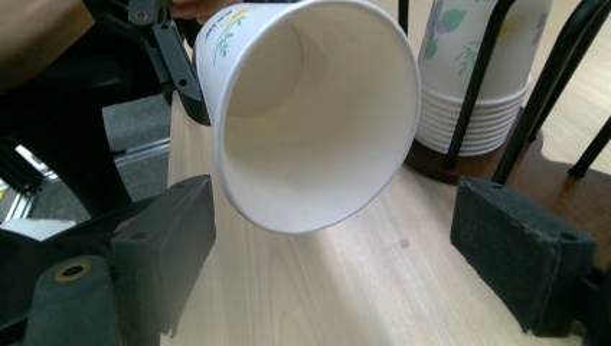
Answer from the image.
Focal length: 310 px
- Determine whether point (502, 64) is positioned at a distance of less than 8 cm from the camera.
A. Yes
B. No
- B.
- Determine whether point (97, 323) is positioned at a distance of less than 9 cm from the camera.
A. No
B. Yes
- B.
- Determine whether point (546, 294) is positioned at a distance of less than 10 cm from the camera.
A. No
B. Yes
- B.
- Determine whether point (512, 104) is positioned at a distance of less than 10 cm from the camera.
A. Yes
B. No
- B.
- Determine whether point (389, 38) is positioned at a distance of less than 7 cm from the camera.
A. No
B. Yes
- A.
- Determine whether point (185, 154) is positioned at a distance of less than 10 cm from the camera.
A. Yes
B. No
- B.
